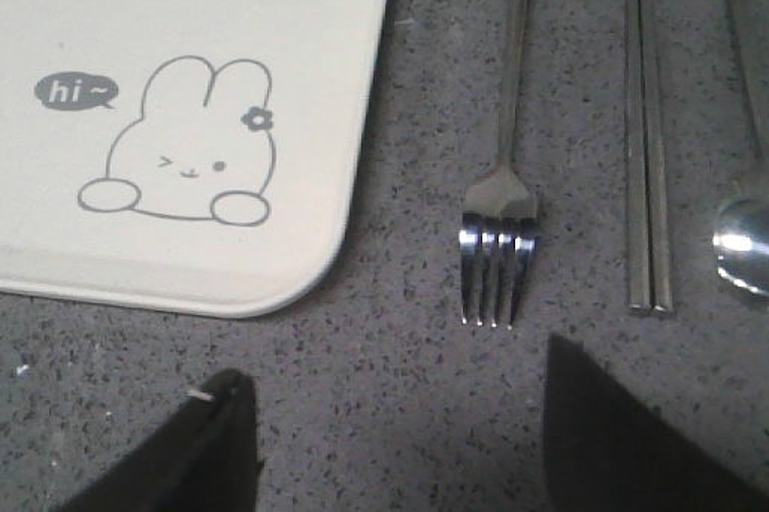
When the rabbit line drawing is dragged toward the photo's centre, which side of it trails, left or right? Answer: left
In a horizontally flipped print of this photo, which half, right or left, should you tell a friend to check for the rabbit line drawing? Answer: right
